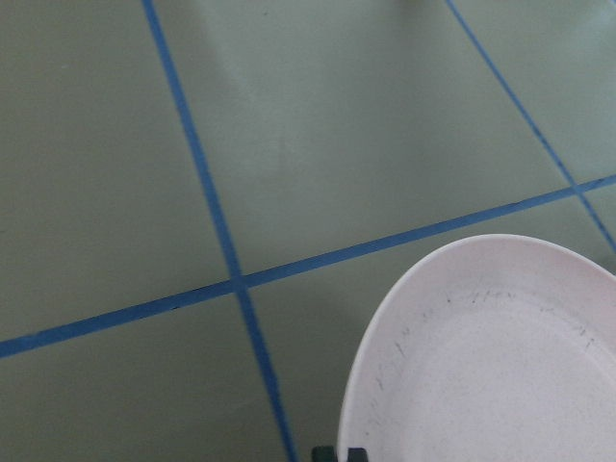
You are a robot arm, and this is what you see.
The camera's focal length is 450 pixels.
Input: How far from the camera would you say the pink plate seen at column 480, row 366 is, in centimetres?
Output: Roughly 22.8 cm.
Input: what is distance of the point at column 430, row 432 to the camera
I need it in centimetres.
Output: 20.9 cm, roughly.
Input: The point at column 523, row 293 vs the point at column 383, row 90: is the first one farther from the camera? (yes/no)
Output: no
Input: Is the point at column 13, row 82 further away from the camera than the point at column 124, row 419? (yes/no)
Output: yes
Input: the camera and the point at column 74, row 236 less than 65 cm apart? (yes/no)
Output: yes
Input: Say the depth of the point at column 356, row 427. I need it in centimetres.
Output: It's 18.1 cm away.
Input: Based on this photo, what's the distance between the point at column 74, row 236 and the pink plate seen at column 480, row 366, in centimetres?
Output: Roughly 27.3 cm in a straight line.
